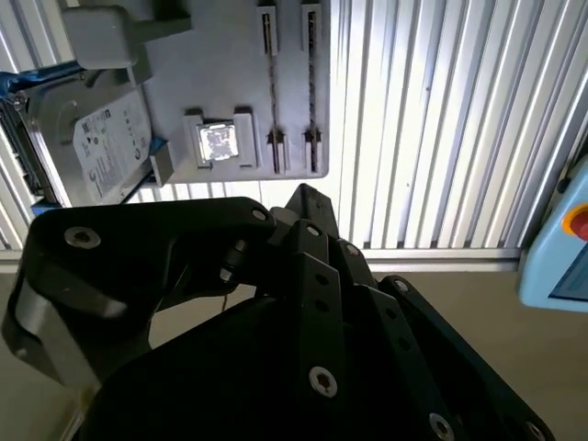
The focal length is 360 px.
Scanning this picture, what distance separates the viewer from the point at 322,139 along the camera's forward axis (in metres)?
0.353

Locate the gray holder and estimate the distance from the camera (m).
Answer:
[210, 54], 0.313 m

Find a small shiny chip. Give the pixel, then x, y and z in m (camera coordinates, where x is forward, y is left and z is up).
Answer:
[218,141], at (0.347, 0.071, 0.074)

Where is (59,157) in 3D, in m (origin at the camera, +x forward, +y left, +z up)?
(0.222, 0.144, 0.038)

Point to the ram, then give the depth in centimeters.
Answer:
(272, 92), 33.0 centimeters

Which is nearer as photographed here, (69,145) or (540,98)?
(69,145)

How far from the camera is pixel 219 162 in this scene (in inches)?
14.37

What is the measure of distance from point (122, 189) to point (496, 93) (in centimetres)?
34.2

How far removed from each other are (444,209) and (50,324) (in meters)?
0.397

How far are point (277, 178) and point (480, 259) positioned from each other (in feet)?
0.891

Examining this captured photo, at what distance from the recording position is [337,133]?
0.356m

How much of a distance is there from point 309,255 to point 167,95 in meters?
0.291

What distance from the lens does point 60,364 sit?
71 mm

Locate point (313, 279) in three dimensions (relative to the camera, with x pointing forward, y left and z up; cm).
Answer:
(8.9, -0.5, -1.5)

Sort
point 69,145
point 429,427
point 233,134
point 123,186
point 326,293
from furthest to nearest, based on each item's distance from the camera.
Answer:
point 233,134
point 123,186
point 69,145
point 326,293
point 429,427

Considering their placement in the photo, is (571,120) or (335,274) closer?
(335,274)

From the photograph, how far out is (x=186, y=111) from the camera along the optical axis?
34.0cm

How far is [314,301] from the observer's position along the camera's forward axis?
8.2 centimetres

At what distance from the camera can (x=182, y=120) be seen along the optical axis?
1.131 feet

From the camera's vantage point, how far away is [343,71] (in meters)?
0.325
